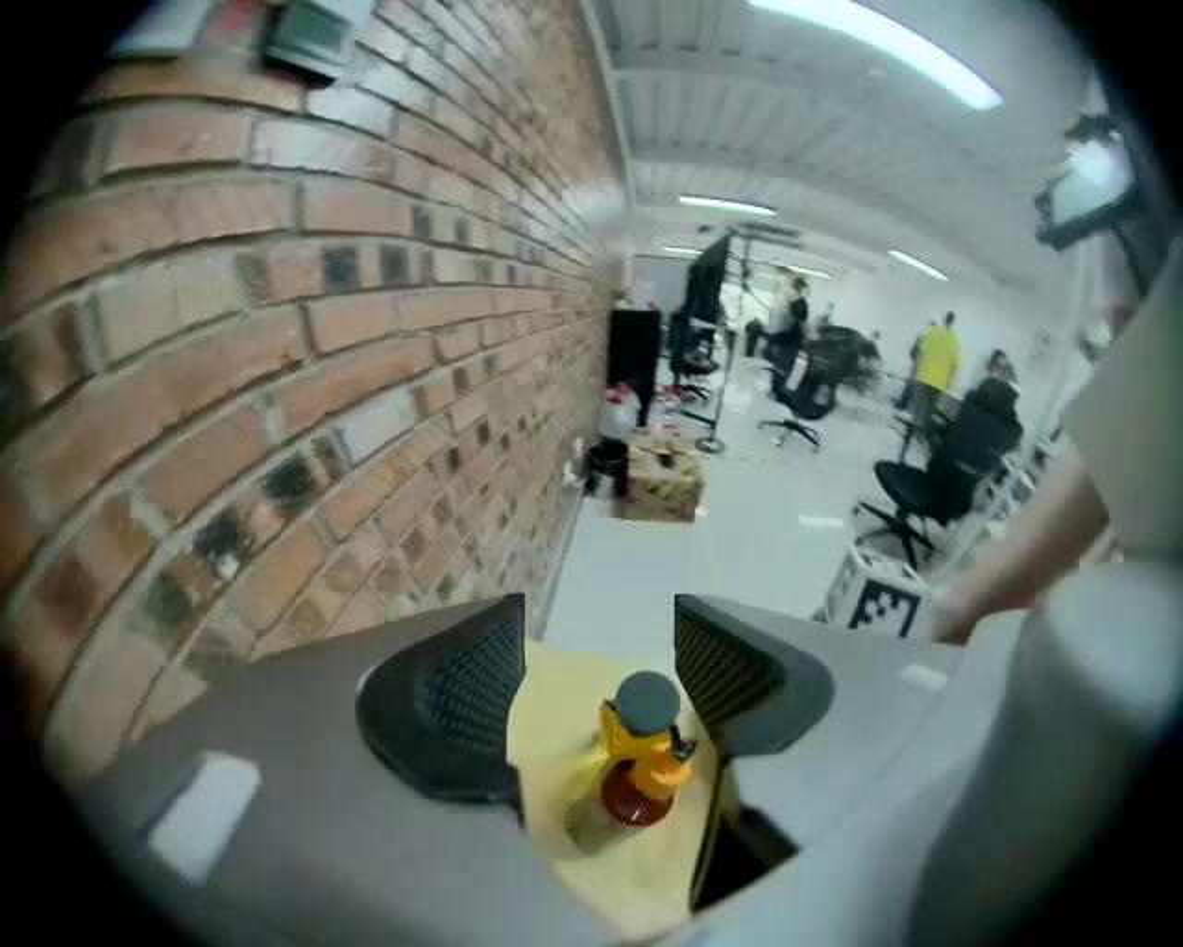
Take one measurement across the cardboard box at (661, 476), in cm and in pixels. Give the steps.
Physical size ~ 39.2 cm
Opposite edges: (629, 474), (703, 479)
Apparent size = sqrt((703 - 629)**2 + (479 - 474)**2) = 74 px
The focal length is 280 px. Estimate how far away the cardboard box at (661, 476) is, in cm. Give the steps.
Depth = focal length * physical size / apparent size = 280 * 39.2 / 74 = 148.3 cm
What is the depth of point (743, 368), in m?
3.799
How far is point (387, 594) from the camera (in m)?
0.305
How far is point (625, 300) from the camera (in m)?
2.185
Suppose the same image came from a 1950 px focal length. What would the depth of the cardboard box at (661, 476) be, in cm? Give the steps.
Depth = focal length * physical size / apparent size = 1950 * 39.2 / 74 = 1033.0 cm
